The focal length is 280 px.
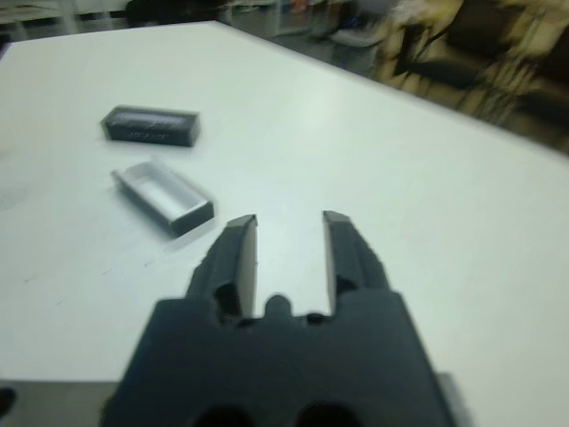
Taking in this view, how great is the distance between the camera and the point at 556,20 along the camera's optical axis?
180.6 centimetres

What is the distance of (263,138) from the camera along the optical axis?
41.7cm

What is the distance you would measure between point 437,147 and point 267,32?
11.900 feet

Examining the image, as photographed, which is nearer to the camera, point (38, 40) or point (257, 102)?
point (257, 102)

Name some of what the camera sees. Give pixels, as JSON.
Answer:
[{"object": "box", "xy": [162, 196]}]

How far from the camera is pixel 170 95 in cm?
49.6

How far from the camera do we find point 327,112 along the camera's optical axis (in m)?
0.506

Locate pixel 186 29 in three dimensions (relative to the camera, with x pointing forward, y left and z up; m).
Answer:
(0.815, 0.271, 0.509)

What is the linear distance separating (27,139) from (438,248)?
1.644 ft

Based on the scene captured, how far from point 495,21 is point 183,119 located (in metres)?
2.415

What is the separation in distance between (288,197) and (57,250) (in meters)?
0.221

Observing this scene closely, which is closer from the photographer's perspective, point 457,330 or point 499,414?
point 499,414

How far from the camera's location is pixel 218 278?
7.7 centimetres

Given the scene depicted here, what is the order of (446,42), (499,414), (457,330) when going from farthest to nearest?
1. (446,42)
2. (457,330)
3. (499,414)

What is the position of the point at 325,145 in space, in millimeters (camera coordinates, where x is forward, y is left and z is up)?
(419, -59, 98)

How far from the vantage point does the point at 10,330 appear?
187mm

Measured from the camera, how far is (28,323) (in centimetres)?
19.3

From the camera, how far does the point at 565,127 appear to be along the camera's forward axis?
5.468ft
